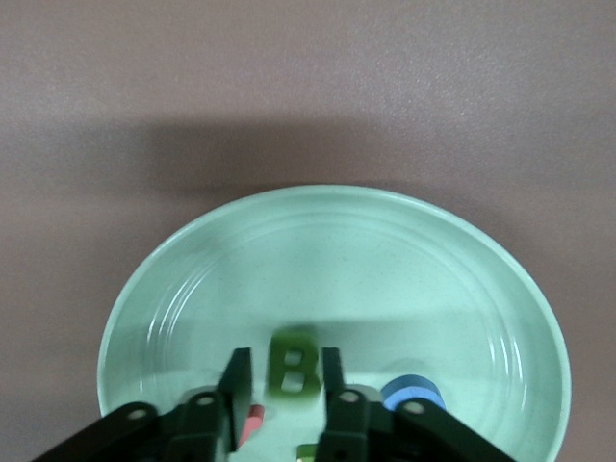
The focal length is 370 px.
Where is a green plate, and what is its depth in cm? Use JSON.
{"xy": [395, 283], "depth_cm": 16.3}
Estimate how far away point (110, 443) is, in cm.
9.6
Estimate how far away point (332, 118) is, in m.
0.15
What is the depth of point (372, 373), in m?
0.18
